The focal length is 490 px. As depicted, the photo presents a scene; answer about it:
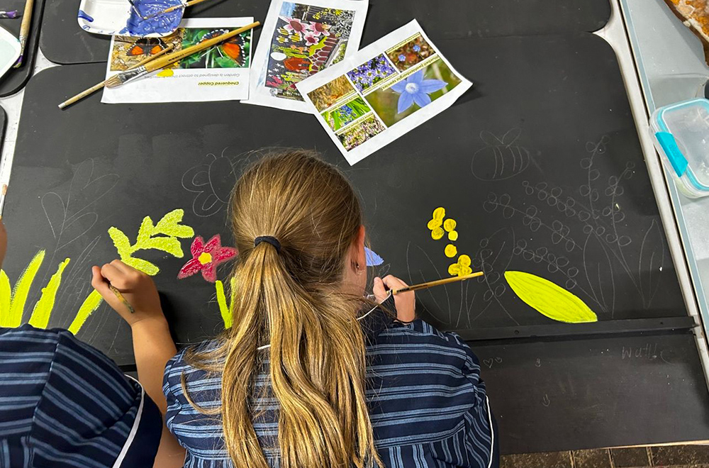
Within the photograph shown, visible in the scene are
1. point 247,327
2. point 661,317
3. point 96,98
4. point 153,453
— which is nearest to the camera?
point 247,327

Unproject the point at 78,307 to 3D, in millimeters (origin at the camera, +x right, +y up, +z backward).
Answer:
(-495, -132, -875)

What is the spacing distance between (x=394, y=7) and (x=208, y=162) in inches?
21.4

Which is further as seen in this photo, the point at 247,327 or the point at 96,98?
the point at 96,98

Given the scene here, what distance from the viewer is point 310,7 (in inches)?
43.4

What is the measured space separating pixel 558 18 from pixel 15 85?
1171 millimetres

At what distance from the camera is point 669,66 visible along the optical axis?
1012 millimetres

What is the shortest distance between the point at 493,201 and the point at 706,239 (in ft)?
1.27

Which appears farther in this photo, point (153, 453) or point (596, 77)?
point (596, 77)

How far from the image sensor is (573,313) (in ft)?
2.84

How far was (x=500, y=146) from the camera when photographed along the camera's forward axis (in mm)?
966

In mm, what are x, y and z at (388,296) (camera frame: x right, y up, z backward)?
(56, -102, -799)

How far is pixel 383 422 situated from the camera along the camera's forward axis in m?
0.58

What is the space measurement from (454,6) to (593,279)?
2.18 feet

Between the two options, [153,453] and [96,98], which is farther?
[96,98]

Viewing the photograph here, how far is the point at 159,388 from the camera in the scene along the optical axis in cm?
82

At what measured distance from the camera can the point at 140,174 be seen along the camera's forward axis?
0.96 meters

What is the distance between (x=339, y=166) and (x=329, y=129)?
9 centimetres

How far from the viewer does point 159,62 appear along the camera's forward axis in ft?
3.39

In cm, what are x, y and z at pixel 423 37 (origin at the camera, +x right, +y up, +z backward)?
(15, 43, -106)

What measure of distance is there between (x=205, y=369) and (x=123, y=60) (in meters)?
0.77

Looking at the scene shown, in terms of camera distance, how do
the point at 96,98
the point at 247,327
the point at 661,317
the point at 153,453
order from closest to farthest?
the point at 247,327, the point at 153,453, the point at 661,317, the point at 96,98

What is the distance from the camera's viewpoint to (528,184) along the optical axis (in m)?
0.94
